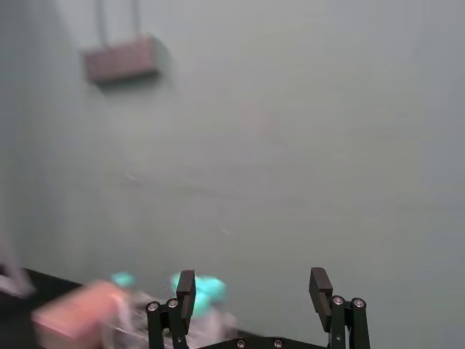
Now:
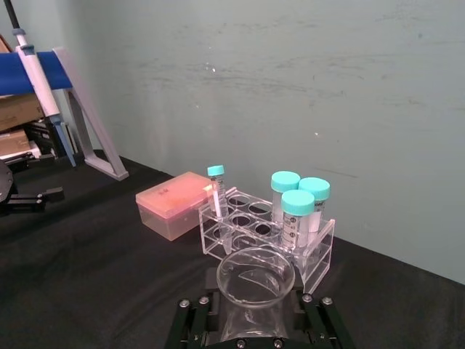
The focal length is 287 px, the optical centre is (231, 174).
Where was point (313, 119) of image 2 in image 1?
[223, 219]
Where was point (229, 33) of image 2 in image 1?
[147, 147]
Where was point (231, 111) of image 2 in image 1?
[150, 214]
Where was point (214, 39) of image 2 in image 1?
[133, 151]
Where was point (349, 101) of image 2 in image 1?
[251, 203]
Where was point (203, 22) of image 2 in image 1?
[123, 137]
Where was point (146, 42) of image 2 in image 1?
[67, 151]
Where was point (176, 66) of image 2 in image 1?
[97, 173]
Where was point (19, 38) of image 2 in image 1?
out of view
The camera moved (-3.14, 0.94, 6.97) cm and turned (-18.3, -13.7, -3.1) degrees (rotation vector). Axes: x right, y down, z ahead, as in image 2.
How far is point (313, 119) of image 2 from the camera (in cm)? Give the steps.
Same point in image 1: (223, 219)
Lens distortion: small
With the camera's turn undone = (223, 219) rotated by (18.3, 13.7, 3.1) degrees = (293, 128)
Parallax in x = 293 - 313 = -20 px
Pixels from centre = 293 - 231 = 62 px
Depth = (focal length * move right - pixels from centre * move ahead) / parallax = (287 * (-3.14) - 62 * 6.97) / (-20) = (-901.18 - 432.14) / (-20) = -1333.32 / (-20) = 66.7 cm
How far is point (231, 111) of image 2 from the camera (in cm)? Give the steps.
Same point in image 1: (150, 214)
Lens distortion: small
With the camera's turn undone = (150, 214) rotated by (18.3, 13.7, 3.1) degrees = (221, 119)
Parallax in x = 221 - 231 = -10 px
Pixels from centre = 221 - 231 = -10 px
Depth = (focal length * move right - pixels from centre * move ahead) / parallax = (287 * (-3.14) - (-10) * 6.97) / (-10) = (-901.18 - (-69.7)) / (-10) = -831.48 / (-10) = 83.1 cm
